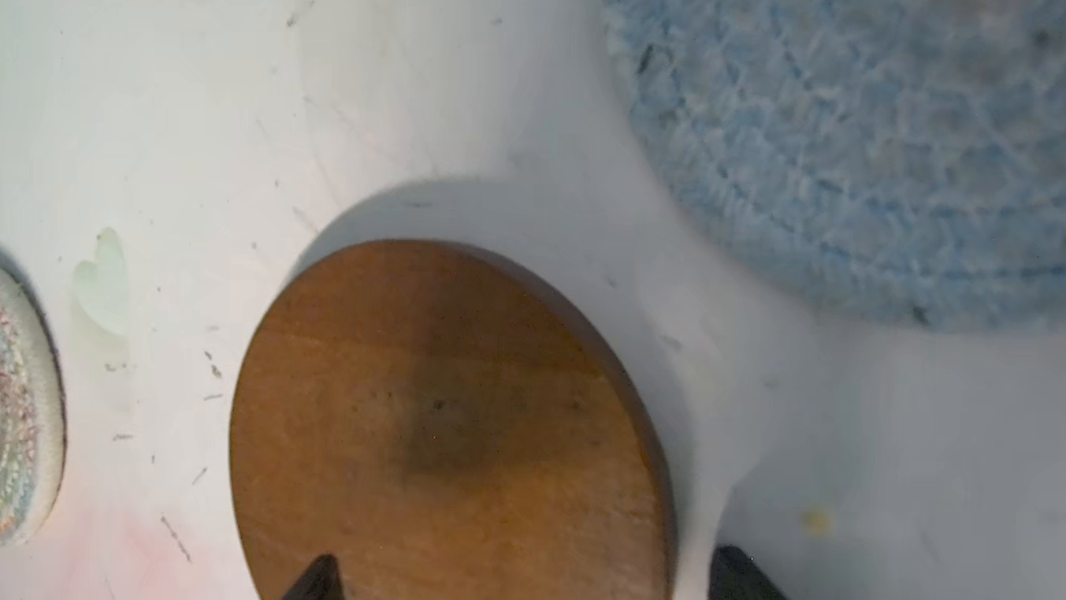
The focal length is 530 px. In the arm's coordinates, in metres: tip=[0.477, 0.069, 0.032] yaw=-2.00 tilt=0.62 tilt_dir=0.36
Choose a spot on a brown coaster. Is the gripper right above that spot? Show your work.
Brown coaster: pixel (445, 418)
Where the gripper would land: (530, 557)
Gap right in the picture ≈ -0.018 m
Gap up in the picture ≈ 0.023 m
Picture right, in the arm's axes = (cos(yaw), sin(yaw)) = (cos(-2.00), sin(-2.00)) = (-0.416, -0.909)
Picture up, in the arm's axes = (-sin(yaw), cos(yaw)) = (0.909, -0.416)
Move = gap right · picture right + gap up · picture up = -0.018 · (-0.416, -0.909) + 0.023 · (0.909, -0.416) = (0.028, 0.007) m
Target = tip + move = (0.477, 0.069) + (0.028, 0.007) = (0.505, 0.076) m
Distance to move = √(0.028² + 0.007²) = 0.029 m
Lined up (within 0.02 m)? 0.029 ≥ 0.02, so no
